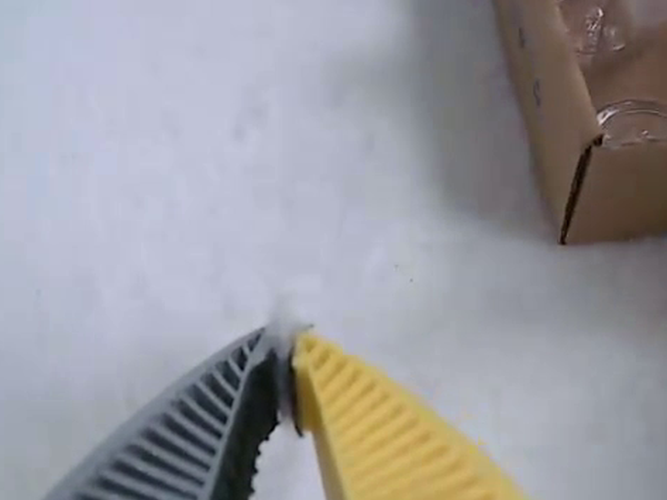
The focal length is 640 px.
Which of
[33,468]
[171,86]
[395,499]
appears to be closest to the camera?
[395,499]

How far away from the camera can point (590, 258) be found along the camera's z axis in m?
0.189

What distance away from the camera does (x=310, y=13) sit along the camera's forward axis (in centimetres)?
26.0

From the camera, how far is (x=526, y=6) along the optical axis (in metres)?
0.193

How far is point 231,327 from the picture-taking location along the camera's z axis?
0.648 feet

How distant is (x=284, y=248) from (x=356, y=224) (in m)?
0.025

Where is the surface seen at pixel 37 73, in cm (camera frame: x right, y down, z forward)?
(-12.8, -7.6, 27.2)

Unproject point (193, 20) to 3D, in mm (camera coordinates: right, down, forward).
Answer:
(-60, -99, 270)

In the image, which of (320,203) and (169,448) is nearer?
(169,448)

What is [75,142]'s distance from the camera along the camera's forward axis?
24.8cm

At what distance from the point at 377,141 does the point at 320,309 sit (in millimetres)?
65

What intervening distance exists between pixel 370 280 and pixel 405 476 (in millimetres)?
105

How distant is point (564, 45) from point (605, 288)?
2.71 inches

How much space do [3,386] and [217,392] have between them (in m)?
0.123

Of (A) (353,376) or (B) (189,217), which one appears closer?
(A) (353,376)

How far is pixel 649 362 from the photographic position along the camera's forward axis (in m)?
0.173

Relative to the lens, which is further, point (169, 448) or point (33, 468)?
point (33, 468)

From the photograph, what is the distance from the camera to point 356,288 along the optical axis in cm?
19.7

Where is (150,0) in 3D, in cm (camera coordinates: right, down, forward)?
(-8.3, -11.2, 28.1)

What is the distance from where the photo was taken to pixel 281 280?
7.97 inches

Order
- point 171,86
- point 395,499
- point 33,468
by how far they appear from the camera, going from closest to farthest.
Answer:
point 395,499 < point 33,468 < point 171,86

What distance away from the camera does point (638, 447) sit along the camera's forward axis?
16.4cm
